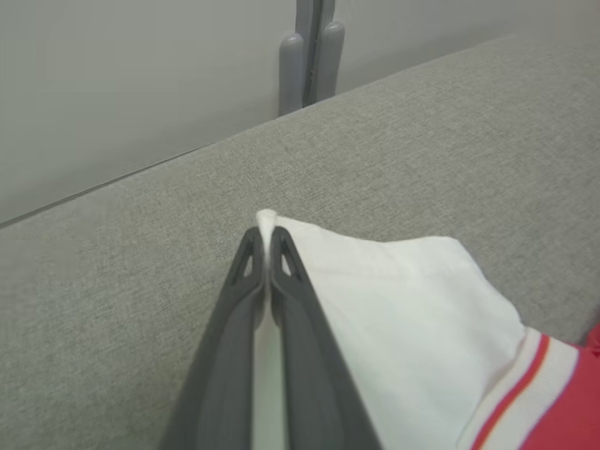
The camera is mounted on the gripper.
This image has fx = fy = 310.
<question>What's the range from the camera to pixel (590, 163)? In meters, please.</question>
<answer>0.19 m</answer>
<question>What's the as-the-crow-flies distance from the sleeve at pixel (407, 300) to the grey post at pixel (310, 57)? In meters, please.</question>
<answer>0.47 m</answer>
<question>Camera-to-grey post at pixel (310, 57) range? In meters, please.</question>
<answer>0.50 m</answer>
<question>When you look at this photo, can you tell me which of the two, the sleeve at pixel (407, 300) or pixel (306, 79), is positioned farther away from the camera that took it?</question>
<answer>pixel (306, 79)</answer>
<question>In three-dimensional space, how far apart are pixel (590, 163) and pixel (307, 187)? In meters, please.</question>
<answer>0.17 m</answer>
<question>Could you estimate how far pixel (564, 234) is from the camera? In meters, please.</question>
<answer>0.17 m</answer>
